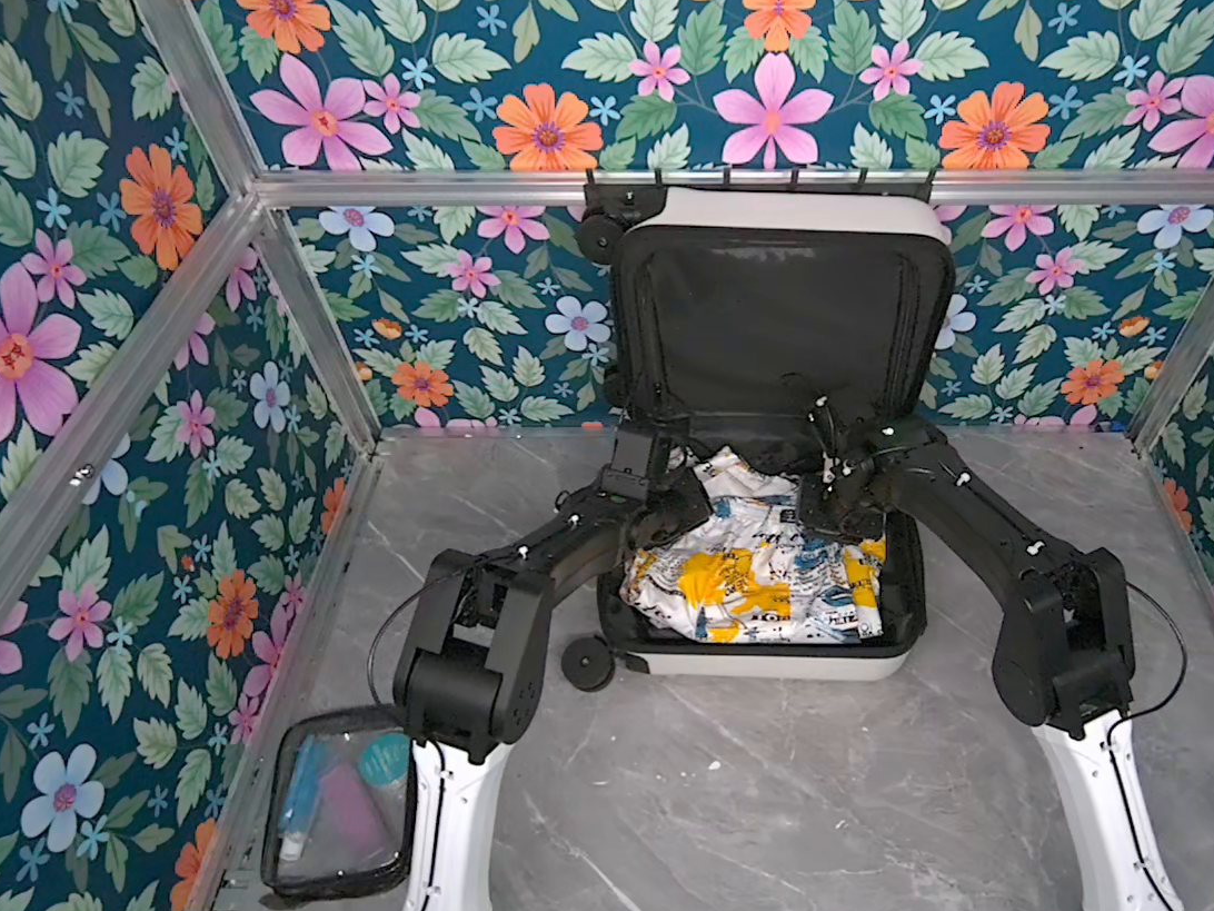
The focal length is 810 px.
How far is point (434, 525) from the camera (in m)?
1.120
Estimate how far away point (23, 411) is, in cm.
66.5
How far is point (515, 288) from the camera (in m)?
1.068
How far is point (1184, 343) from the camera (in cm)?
112.2
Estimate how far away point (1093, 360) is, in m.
1.162
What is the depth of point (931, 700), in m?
0.957
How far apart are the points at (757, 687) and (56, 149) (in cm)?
84.7
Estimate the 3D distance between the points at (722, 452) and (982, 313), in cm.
41.0
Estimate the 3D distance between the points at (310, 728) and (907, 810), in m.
0.660
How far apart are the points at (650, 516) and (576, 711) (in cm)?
27.3
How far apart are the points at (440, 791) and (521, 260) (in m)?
0.680
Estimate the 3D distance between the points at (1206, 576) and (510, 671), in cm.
98.6
